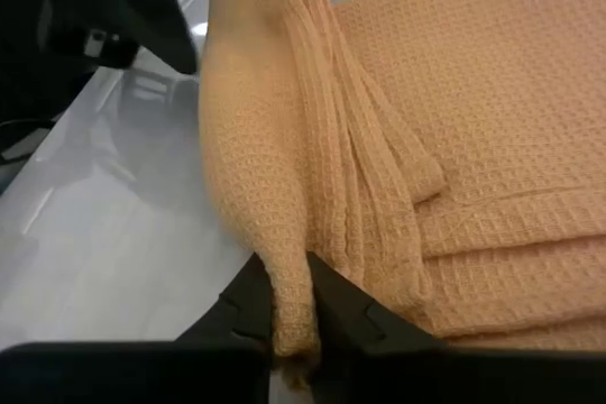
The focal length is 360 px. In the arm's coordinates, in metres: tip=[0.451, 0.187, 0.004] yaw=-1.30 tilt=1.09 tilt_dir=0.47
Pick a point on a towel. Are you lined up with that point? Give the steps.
Towel: pixel (290, 282)
Going straight down, the gripper lands at: (290, 265)
Error right in the picture ≈ 0.005 m
Error up in the picture ≈ -0.016 m
Picture right, in the arm's axes = (cos(yaw), sin(yaw)) = (cos(-1.30), sin(-1.30)) = (0.267, -0.964)
Picture up, in the arm's axes = (-sin(yaw), cos(yaw)) = (0.964, 0.267)
Move = error right × picture right + error up × picture up = 0.005 × (0.267, -0.964) + (-0.016) × (0.964, 0.267) = (-0.014, -0.009) m
New position = tip + move = (0.451, 0.187) + (-0.014, -0.009) = (0.437, 0.178) m
Length of the move = √((-0.014)² + (-0.009)²) = 0.017 m
Lined up (within 0.02 m)? 0.017 < 0.02, so yes
